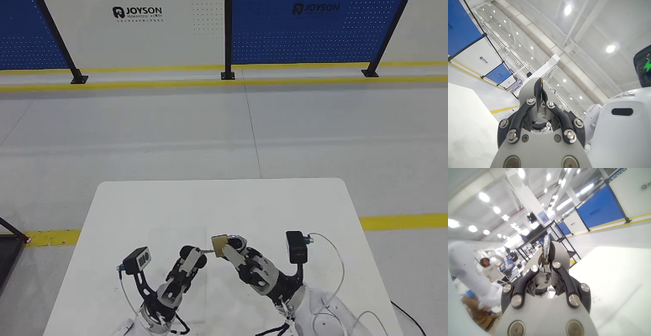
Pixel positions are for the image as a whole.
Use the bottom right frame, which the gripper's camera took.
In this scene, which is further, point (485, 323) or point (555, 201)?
point (555, 201)

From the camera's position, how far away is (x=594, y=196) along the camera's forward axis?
2.085 metres

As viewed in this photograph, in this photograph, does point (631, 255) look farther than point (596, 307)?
Yes

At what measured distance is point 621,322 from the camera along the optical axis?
21.0 cm

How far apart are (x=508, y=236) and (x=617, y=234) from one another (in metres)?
5.861

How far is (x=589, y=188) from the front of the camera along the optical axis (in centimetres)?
472.3

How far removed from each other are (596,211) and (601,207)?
19.5 cm

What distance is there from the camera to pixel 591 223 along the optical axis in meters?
2.828

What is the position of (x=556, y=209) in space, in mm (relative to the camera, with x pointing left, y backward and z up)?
(-642, -5768, 3036)

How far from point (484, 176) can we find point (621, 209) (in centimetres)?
384.9

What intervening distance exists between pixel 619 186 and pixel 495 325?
3.042m

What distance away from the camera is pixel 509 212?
414.9cm

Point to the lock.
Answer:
[546,250]

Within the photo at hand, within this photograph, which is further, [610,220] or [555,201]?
[555,201]

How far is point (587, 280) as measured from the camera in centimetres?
45.2

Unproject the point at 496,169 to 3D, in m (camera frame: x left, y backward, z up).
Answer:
(1.472, -1.975, 2.319)

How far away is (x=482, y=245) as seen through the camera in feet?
15.358

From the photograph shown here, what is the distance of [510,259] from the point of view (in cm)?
251.3
